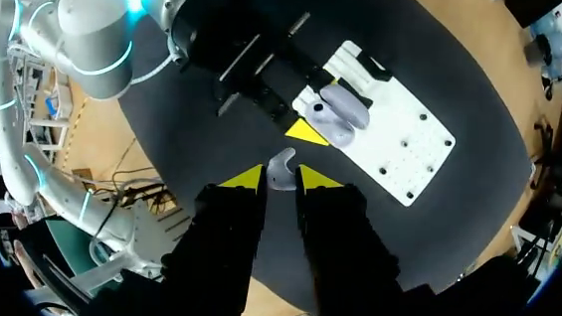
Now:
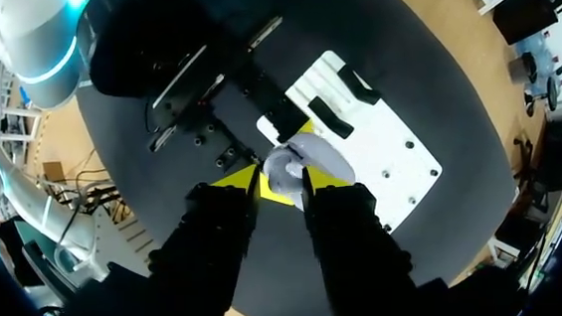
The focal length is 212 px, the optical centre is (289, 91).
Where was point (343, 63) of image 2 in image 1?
[360, 49]
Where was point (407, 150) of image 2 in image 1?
[421, 122]
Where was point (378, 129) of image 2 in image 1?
[394, 103]
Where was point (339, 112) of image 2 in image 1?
[360, 91]
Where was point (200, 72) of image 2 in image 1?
[259, 51]
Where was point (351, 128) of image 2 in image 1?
[371, 102]
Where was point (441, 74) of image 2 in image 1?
[447, 54]
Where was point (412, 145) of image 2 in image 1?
[425, 117]
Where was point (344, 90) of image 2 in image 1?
[363, 72]
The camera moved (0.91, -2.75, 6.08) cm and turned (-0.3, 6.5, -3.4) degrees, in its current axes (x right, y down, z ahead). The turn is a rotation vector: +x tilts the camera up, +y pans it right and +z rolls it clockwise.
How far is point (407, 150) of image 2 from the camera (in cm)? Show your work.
Match in image 1: (421, 122)
Lens distortion: too large to triangulate
Depth ~ 29.1 cm
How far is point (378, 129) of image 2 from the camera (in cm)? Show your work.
Match in image 1: (394, 103)
Lens distortion: too large to triangulate
Depth ~ 29.7 cm
